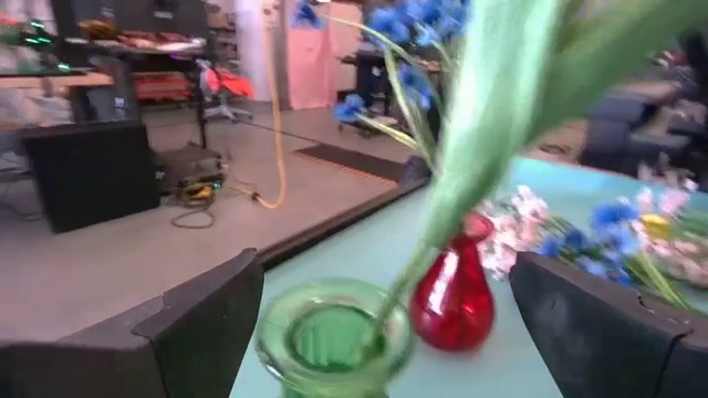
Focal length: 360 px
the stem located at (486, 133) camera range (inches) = 3.3
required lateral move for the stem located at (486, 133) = right
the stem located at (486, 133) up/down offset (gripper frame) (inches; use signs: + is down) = -1.7
